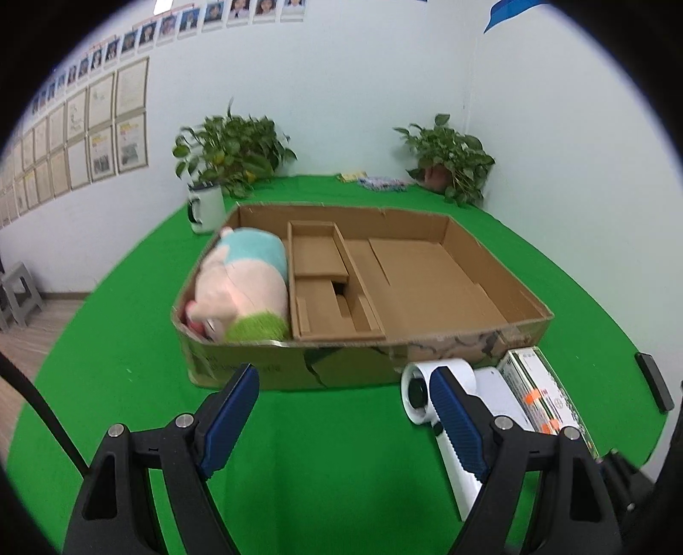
Depth check: is the cardboard tray seen at x=491, y=273 in front of pixel x=196, y=344 from the camera's point of view? No.
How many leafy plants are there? Two plants.
Is the distance from the camera to the green cloth seen at x=128, y=299 greater than the distance to the plush toy seen at x=239, y=286? Yes.
I'd like the distance from the camera to the white mug seen at x=207, y=209. About 20.3 inches.
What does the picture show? A robot gripper's view of a green-covered table with an open cardboard box holding a plush toy, surrounded by plants, a mug and other small items.
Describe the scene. A table with a green covering holds a large open cardboard box containing a plush toy and a smaller cardboard insert. Leafy plants and a white mug sit toward the back, while white items and a small printed box lie in front. Framed papers and portrait photos hang on the white wall at left, and dark gripper fingers show at the bottom.
Determine the distance from the cardboard tray seen at x=491, y=273 to the green cloth seen at x=128, y=299. About 24.6 inches.
